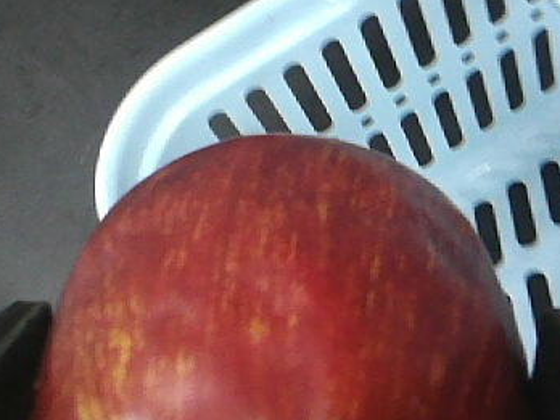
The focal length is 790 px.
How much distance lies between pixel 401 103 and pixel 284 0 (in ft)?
0.25

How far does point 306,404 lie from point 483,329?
30 mm

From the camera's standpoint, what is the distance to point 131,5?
0.51 meters

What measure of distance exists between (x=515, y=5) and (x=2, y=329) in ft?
0.79

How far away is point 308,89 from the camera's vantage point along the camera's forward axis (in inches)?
10.95

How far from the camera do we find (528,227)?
0.36 metres

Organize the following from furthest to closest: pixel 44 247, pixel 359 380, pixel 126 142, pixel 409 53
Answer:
pixel 44 247, pixel 409 53, pixel 126 142, pixel 359 380

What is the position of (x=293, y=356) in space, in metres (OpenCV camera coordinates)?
(0.002, 0.016, 0.089)

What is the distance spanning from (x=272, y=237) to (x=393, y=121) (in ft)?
0.72

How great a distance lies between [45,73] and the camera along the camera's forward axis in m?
0.51

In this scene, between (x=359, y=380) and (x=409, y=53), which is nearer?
(x=359, y=380)

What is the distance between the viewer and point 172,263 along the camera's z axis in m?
0.10

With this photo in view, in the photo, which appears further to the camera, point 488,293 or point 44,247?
point 44,247

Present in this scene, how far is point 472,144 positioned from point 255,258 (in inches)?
11.11

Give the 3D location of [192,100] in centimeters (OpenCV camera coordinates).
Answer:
(-2.8, -3.5, 25.5)

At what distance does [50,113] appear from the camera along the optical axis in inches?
19.25

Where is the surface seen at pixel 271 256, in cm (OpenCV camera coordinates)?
(-0.1, 0.6, 9.7)

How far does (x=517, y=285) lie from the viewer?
1.153ft

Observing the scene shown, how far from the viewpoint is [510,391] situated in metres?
0.09

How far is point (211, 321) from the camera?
92 mm

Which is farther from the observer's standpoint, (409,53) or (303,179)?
(409,53)

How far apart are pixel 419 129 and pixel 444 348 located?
0.791 ft

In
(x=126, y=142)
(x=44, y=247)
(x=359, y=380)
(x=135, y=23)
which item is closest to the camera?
(x=359, y=380)
